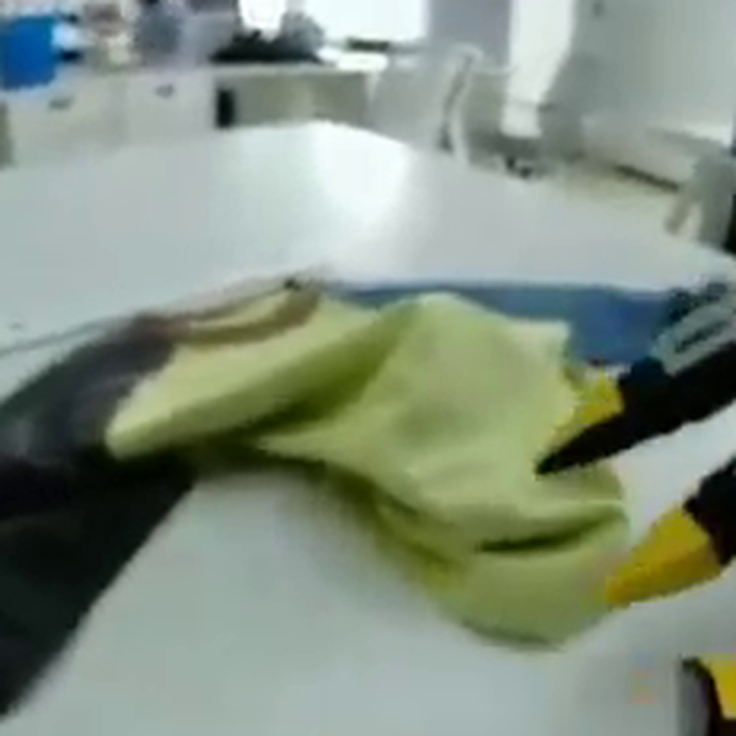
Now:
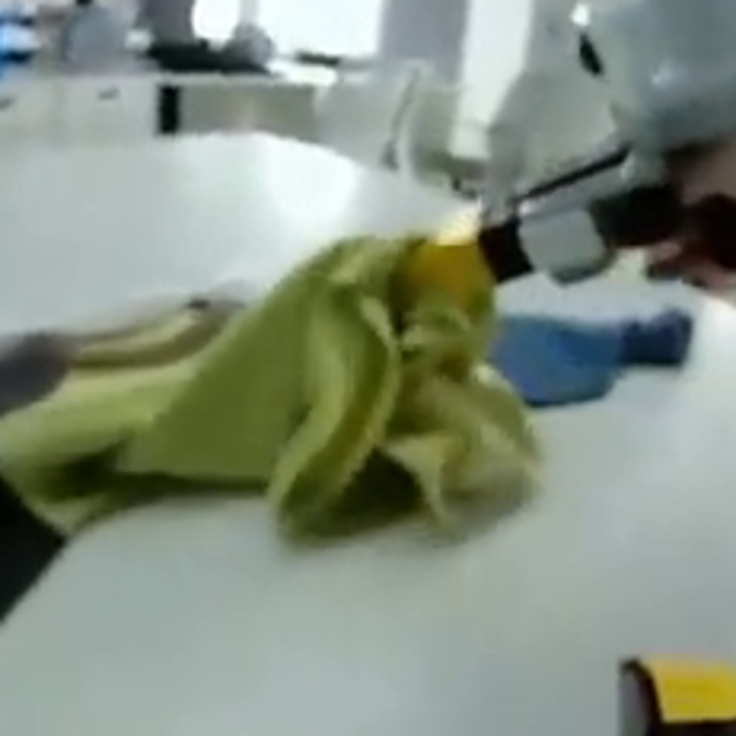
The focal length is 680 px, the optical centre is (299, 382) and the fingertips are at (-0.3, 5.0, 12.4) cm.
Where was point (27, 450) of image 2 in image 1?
[141, 423]
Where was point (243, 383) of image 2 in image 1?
[343, 360]
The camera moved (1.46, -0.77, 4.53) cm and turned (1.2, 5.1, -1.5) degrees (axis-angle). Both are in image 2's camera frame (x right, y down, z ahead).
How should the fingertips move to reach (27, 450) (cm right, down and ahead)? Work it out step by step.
In image 1: (141, 423)
Lens distortion: too large to triangulate
Depth: about 24.9 cm
Right of the camera: about -10.6 cm
Down from the camera: about 2.7 cm
Offset = (right, down, depth) - fingertips = (-10.6, 2.7, 24.9) - (-0.3, 5.0, 12.4) = (-10.3, -2.3, 12.5) cm
Would closing now pinch that exact spot? no
